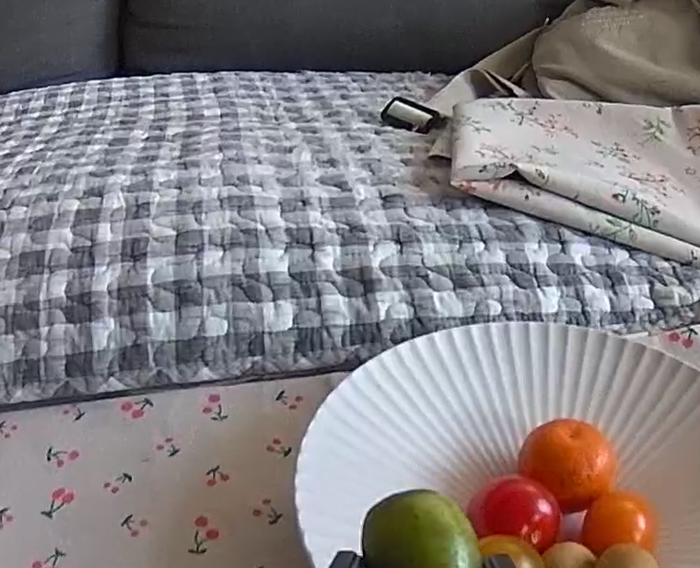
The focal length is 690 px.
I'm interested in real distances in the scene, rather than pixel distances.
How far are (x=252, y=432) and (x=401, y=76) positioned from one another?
56.4 cm

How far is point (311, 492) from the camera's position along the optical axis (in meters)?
0.247

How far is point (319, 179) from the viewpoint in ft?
1.510

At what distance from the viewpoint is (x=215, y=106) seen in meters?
0.655

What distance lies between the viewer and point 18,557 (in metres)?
0.263

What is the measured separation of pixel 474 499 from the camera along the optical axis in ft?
0.840

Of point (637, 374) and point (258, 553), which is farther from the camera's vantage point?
point (637, 374)

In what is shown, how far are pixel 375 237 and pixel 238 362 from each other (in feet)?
0.360

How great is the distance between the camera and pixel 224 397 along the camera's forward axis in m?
0.349

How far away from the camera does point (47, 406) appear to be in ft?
1.144

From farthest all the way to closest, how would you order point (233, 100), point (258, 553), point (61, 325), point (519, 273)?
point (233, 100), point (519, 273), point (61, 325), point (258, 553)

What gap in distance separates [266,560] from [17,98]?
66.8 centimetres

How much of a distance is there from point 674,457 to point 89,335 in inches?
11.95

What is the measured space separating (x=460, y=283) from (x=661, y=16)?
486mm

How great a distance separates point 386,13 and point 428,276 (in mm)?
500

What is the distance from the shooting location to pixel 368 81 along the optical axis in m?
0.766

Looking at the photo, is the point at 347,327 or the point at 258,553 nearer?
the point at 258,553

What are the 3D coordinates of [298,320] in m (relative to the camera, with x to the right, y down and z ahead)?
(-0.028, 0.020, 0.371)

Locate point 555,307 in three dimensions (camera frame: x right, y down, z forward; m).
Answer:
(0.118, 0.011, 0.383)

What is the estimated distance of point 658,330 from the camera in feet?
1.237

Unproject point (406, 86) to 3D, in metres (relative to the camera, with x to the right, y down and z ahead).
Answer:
(0.059, -0.224, 0.748)

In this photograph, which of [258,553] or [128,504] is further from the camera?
[128,504]

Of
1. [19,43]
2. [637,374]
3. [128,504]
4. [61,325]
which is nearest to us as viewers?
[128,504]
